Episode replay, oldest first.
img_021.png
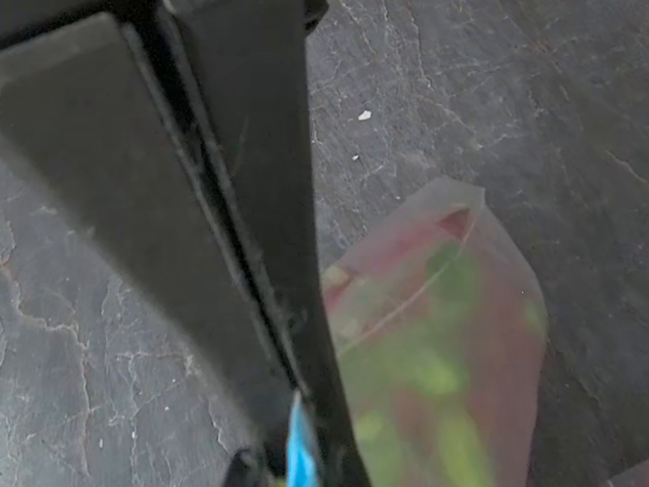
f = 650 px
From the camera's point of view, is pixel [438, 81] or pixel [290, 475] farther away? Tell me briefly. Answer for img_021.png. Pixel [438, 81] is further.
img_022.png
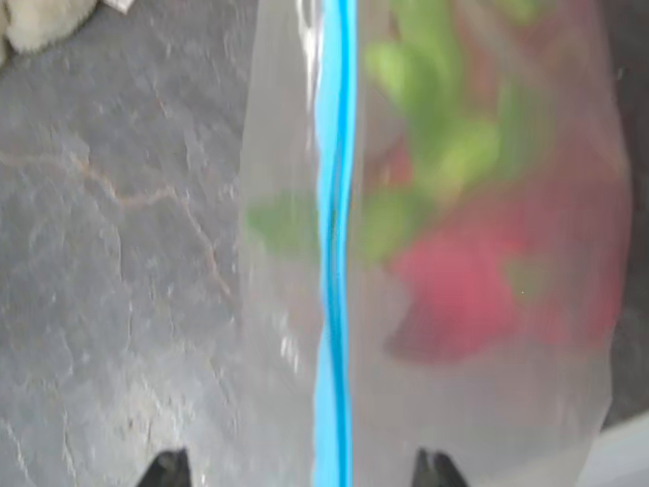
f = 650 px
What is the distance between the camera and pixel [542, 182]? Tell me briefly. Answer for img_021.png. The camera is 18.2 inches from pixel [542, 182].
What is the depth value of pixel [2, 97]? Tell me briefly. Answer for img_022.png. Roughly 17.7 inches.
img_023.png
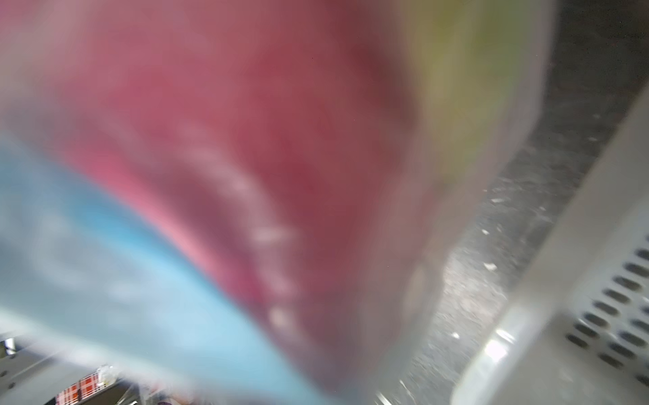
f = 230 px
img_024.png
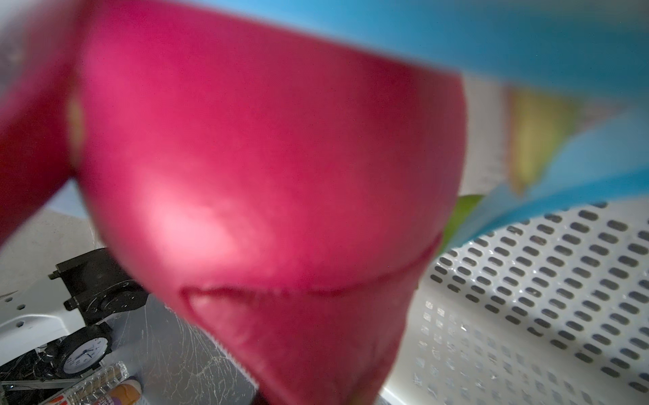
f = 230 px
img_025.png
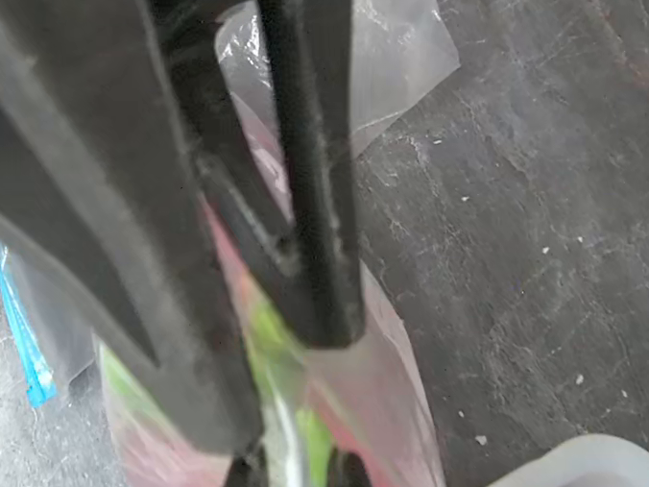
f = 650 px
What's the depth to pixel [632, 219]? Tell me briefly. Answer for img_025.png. Looks like 16.8 inches.
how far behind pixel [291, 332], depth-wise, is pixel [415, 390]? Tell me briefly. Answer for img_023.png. That's about 3.3 inches.
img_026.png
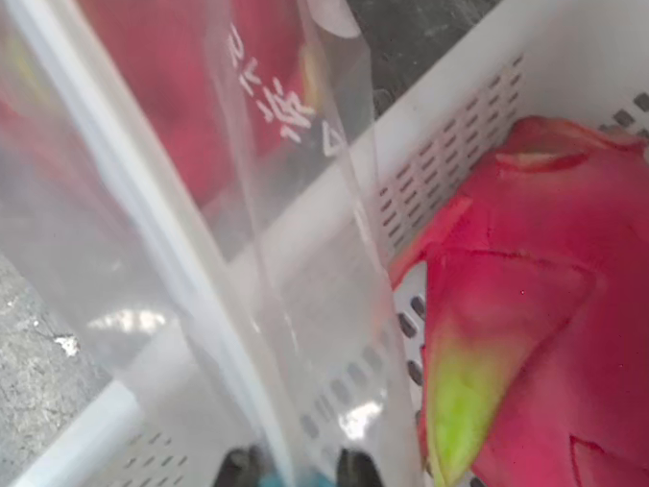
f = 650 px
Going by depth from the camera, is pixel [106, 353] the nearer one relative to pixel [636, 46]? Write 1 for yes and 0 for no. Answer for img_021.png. 1
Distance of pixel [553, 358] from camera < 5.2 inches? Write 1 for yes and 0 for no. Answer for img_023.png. 0
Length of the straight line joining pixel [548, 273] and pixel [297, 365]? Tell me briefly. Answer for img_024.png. Straight line: 9.2 inches.
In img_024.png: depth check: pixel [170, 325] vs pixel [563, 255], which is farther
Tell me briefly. Pixel [170, 325] lies farther out.
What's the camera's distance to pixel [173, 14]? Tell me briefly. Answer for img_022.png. Looks like 17.1 inches.
